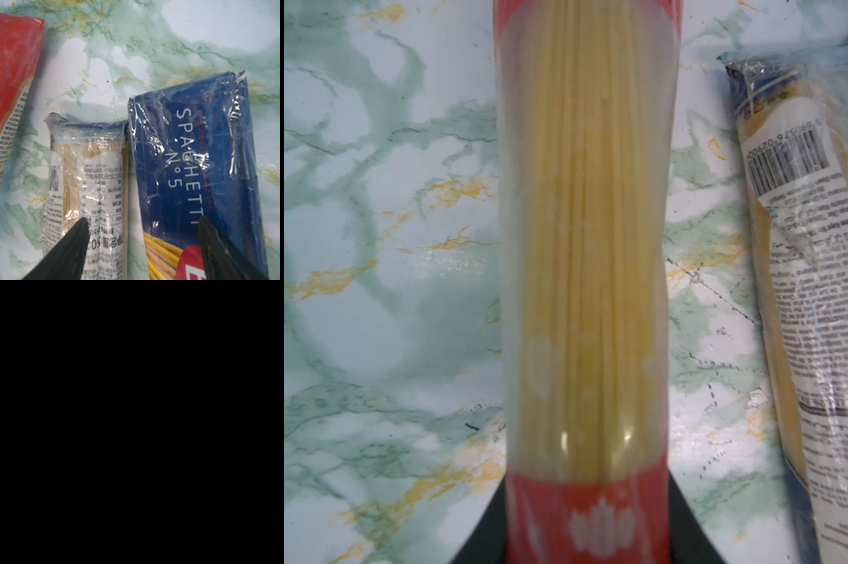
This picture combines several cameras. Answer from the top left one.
**Does reaching the slim bag @ (86,181) mean moving the hand left or right?**
left

**How far above or below the gripper's pointing line is the Barilla box @ (197,145) in the wrist camera image in m? No need to be exact. Leave out the unit. Positive means up.**
+0.04

**Depth reading at the Barilla box @ (197,145) in m? No need to be exact. Leave out the unit.**
0.09

**From this vantage point, how far off is the slim bag @ (86,181) in m? No need to be exact. Leave out the unit.**
0.12

**Left or right of the claw is the Barilla box @ (197,145)?**
right

